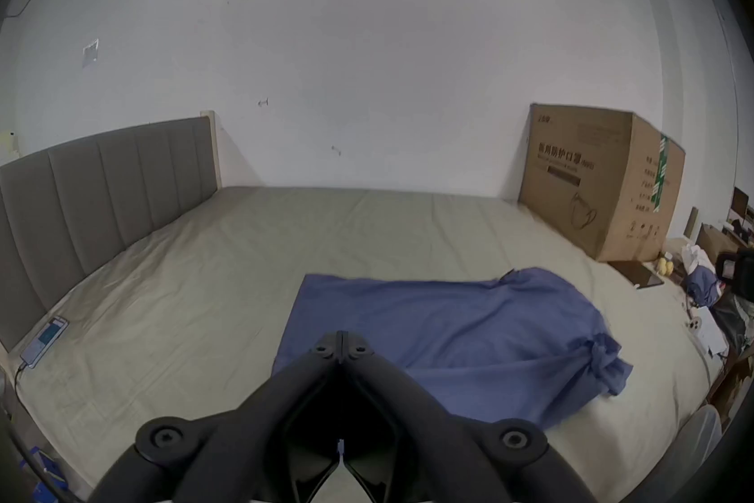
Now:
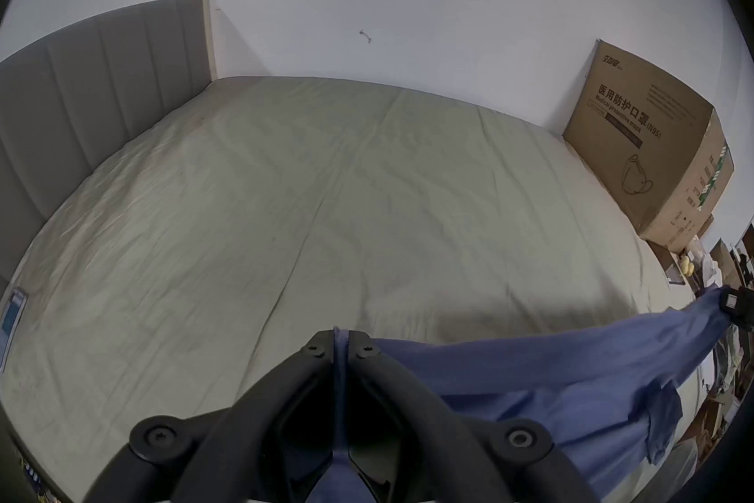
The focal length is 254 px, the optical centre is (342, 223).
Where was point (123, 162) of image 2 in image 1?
[152, 245]
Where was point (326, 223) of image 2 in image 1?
[297, 286]
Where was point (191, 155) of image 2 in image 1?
[206, 245]
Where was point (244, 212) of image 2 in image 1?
[244, 281]
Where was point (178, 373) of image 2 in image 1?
[194, 367]
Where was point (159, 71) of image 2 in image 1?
[178, 178]
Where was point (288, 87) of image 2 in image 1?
[277, 196]
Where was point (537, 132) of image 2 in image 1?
[488, 202]
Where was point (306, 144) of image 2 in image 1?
[288, 238]
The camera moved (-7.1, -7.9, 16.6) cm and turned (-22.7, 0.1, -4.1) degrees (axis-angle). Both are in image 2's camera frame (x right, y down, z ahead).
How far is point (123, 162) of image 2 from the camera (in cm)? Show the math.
Match in image 1: (152, 245)
Lens distortion: too large to triangulate
Depth ≈ 41.5 cm
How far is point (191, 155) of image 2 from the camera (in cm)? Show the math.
Match in image 1: (206, 245)
Lens distortion: too large to triangulate
Depth ≈ 43.1 cm
